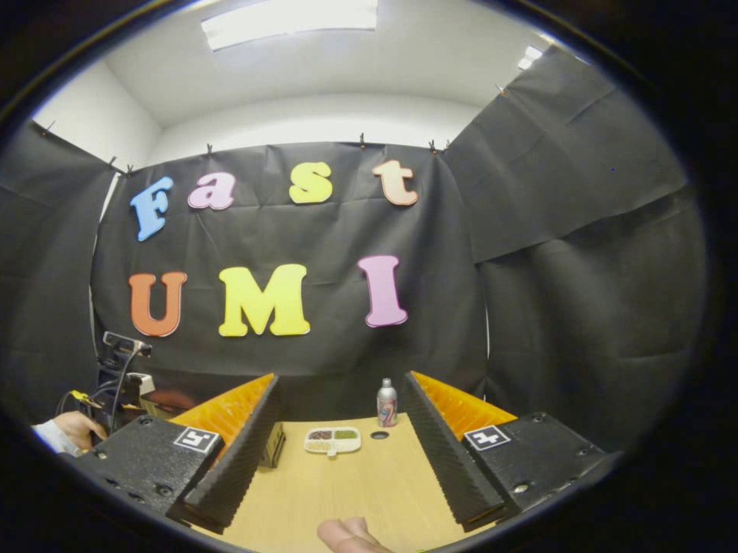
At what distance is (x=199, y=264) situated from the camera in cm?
81.0

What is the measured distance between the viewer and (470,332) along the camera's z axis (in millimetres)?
922

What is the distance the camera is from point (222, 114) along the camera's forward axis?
119.5 cm

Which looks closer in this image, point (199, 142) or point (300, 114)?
point (199, 142)

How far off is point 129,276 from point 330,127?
1.412 m

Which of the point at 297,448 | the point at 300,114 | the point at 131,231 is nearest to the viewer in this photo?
the point at 297,448

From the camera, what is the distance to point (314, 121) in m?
1.254

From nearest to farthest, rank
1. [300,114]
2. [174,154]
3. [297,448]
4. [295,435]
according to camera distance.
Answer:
[297,448]
[295,435]
[174,154]
[300,114]

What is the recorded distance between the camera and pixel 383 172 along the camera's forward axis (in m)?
1.026

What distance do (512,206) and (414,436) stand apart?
2.979 feet

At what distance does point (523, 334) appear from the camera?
28.52 inches

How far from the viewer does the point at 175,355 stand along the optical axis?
26.98 inches

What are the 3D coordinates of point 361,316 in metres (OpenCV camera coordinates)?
(-0.024, 0.162, 0.883)

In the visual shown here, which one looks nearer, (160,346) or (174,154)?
(160,346)

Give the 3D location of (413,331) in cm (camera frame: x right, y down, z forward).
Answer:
(17.2, 23.5, 91.5)

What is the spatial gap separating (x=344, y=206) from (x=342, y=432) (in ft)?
3.021

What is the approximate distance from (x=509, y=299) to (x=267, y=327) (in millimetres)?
893

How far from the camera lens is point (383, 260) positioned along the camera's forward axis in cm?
94.1

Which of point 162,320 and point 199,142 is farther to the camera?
point 199,142

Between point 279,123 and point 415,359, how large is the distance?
166.4 centimetres

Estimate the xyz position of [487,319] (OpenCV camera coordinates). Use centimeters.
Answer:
(49.9, 19.5, 93.4)

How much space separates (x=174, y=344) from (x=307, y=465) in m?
0.706

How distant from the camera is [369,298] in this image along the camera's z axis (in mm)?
902
